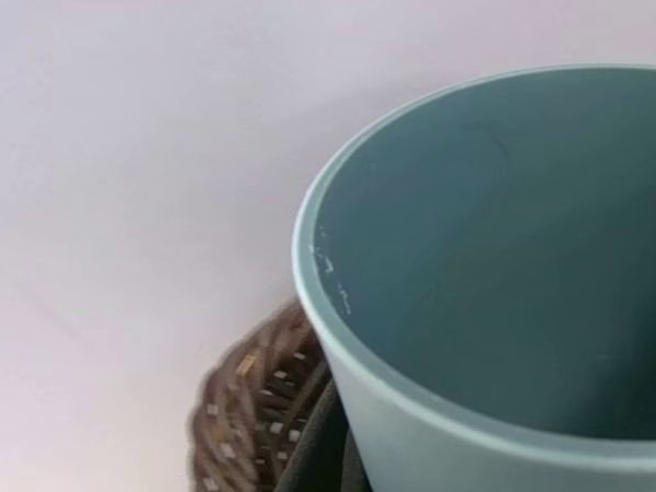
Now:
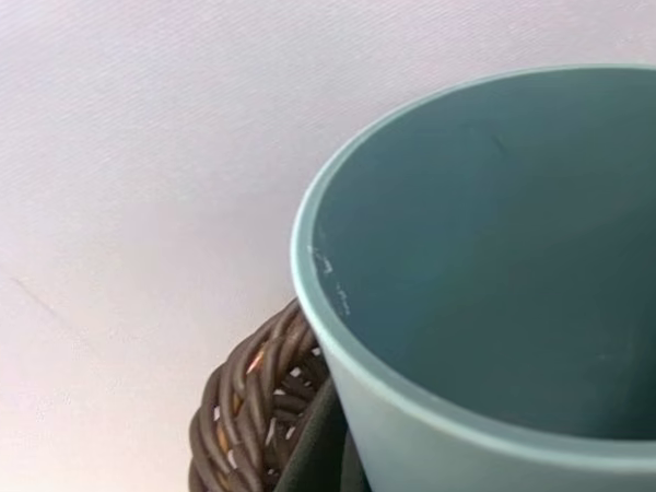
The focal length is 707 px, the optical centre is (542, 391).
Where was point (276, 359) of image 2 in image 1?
[266, 360]
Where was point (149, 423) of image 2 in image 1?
[139, 419]
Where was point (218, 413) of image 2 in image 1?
[213, 409]
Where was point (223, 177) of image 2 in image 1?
[220, 206]
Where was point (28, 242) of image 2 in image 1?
[46, 260]
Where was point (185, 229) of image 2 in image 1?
[184, 249]
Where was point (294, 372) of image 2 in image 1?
[279, 374]
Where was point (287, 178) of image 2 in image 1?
[275, 206]
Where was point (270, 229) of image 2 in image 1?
[259, 248]
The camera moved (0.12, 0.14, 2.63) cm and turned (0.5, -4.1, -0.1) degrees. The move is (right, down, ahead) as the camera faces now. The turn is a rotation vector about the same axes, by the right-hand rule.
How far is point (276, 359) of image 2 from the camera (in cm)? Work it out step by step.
Same point in image 1: (266, 360)
Lens distortion: small
With the camera's turn undone = (266, 360) rotated by (-0.5, 4.1, 0.1) degrees = (323, 366)
Shift in x = 323 - 276 = 47 px
Pixels from centre = 323 - 542 = -219 px
Depth = (focal length * move right - pixels from centre * move ahead) / shift = (707 * 0.12 - (-219) * 2.63) / 47 = (84.84 - (-575.97)) / 47 = 660.81 / 47 = 14.1 cm
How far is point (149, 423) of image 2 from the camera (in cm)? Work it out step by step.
Same point in image 1: (139, 419)
Lens distortion: small
With the camera's turn undone = (139, 419) rotated by (-0.5, 4.1, 0.1) degrees = (203, 423)
Shift in x = 203 - 149 = 54 px
Pixels from centre = 203 - 542 = -339 px
Depth = (focal length * move right - pixels from centre * move ahead) / shift = (707 * 0.12 - (-339) * 2.63) / 54 = (84.84 - (-891.57)) / 54 = 976.41 / 54 = 18.1 cm
